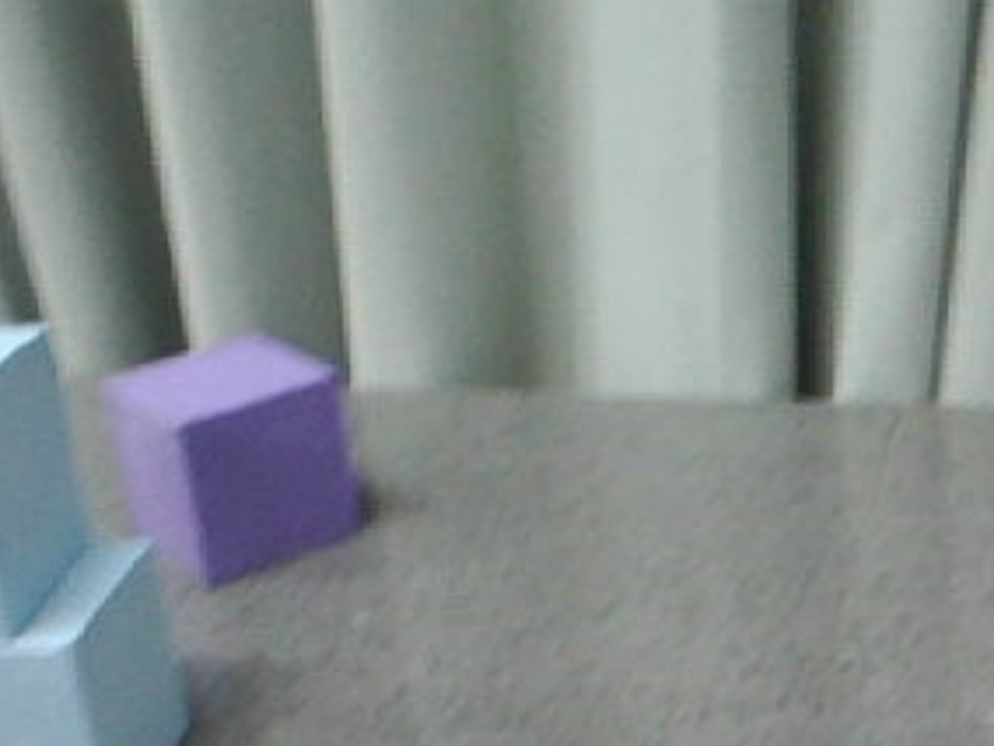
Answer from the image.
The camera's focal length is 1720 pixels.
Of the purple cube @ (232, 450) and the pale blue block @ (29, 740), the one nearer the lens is the pale blue block.
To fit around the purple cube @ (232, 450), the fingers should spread 0.082 m.
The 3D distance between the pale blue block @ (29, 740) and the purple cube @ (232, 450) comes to 0.158 m.
